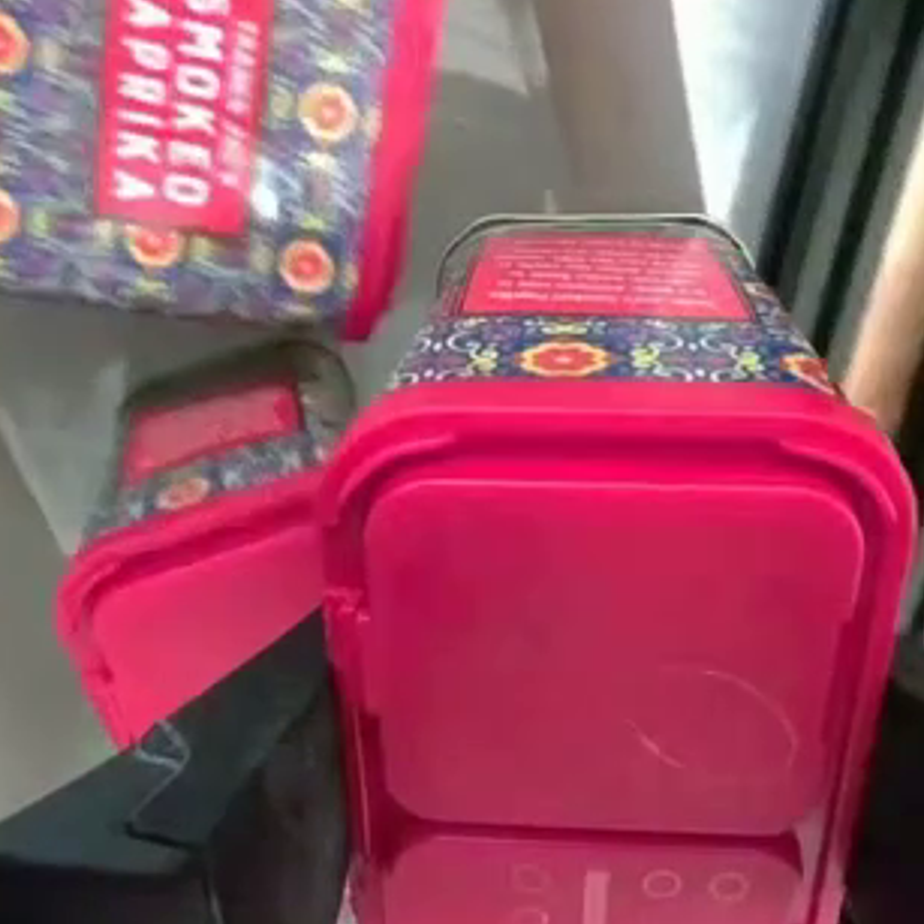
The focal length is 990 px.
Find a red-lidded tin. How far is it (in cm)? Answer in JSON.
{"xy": [618, 501], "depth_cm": 7.3}
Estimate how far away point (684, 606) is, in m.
0.076
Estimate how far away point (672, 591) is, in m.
0.076
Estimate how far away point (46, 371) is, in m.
0.199
